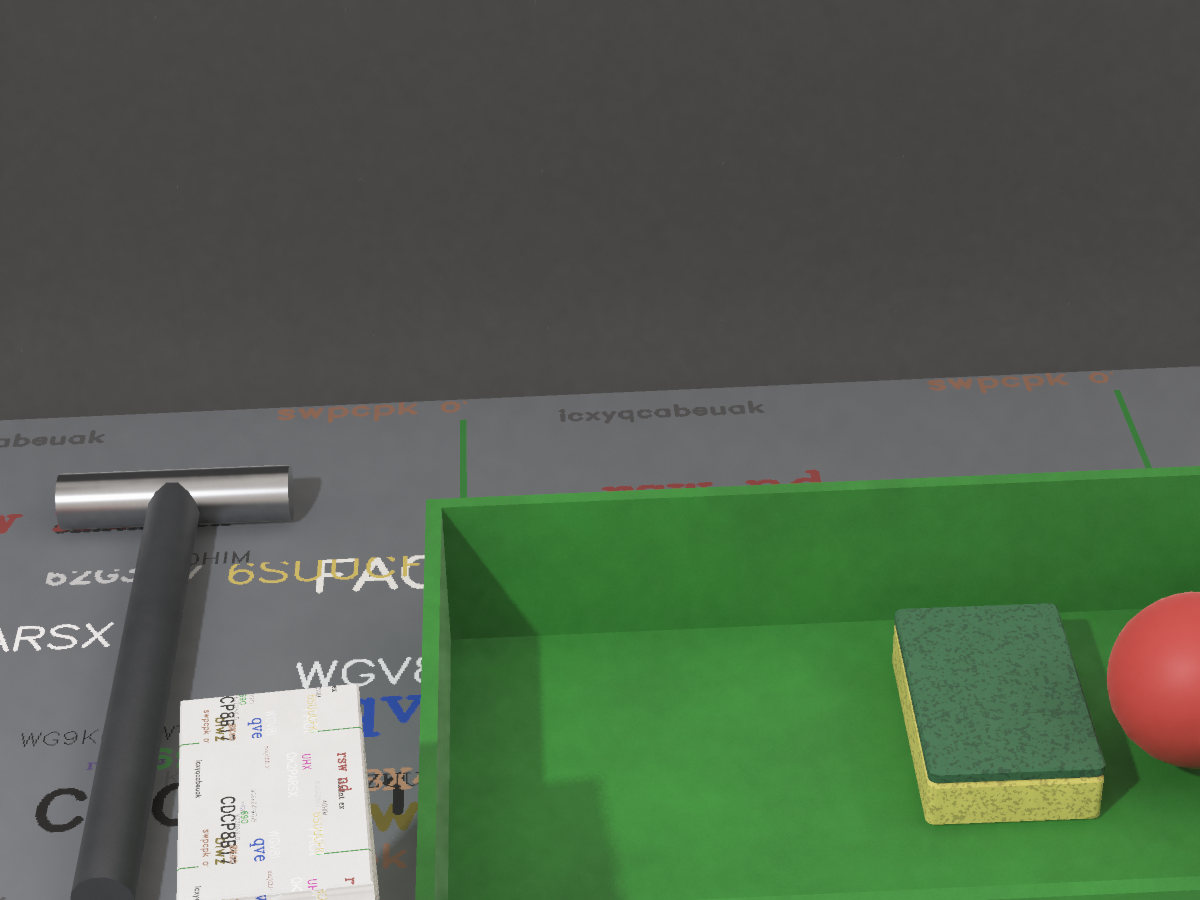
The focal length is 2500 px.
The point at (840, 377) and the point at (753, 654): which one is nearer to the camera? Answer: point at (753, 654)
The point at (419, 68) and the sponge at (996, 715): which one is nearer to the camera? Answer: sponge at (996, 715)
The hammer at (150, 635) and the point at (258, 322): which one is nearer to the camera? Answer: hammer at (150, 635)
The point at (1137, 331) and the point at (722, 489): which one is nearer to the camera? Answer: point at (722, 489)
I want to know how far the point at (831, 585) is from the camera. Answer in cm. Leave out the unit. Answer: 110.8
